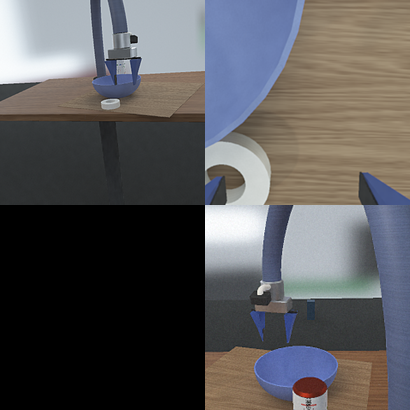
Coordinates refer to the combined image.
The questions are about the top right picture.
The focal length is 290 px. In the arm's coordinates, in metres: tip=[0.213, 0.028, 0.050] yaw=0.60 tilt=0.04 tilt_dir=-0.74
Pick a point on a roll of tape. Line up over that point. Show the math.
Roll of tape: pixel (236, 156)
Going straight down, the gripper lands at: (290, 133)
Gap right in the image ~ -0.037 m
Gap up in the image ~ -0.008 m
Image right, in the arm's axes = (cos(yaw), sin(yaw)) = (cos(0.60), sin(0.60)) = (0.825, 0.565)
Image up, in the arm's axes = (-sin(yaw), cos(yaw)) = (-0.565, 0.825)
Move = gap right * image right + gap up * image up = -0.037 * (0.825, 0.565) + (-0.008) * (-0.565, 0.825) = (-0.026, -0.028) m
Goal = tip + move = (0.213, 0.028) + (-0.026, -0.028) = (0.187, 0.000) m
Distance to move = sqrt((-0.026)**2 + (-0.028)**2) = 0.038 m
Already lined up (within 0.02 m)? 0.038 >= 0.02, so no
